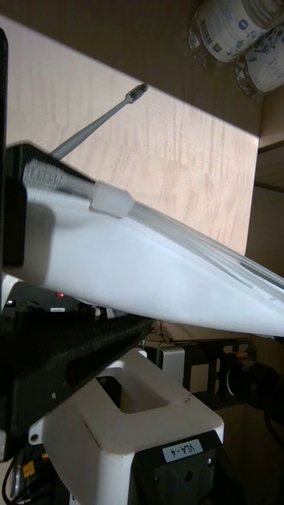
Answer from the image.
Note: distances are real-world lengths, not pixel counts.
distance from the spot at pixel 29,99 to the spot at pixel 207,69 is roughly 23.8cm
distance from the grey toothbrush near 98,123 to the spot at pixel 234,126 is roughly 20.6cm
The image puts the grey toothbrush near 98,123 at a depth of 27.4cm.
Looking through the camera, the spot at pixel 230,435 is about 148.8cm away.
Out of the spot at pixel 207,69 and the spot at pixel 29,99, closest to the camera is the spot at pixel 29,99.
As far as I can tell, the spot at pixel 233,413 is 148.1cm from the camera.
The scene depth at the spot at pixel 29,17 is 24.1cm.
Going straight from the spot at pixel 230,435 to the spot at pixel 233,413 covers 13.5cm.
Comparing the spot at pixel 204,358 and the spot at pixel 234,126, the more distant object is the spot at pixel 204,358.
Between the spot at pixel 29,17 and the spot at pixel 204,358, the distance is 59.3cm.
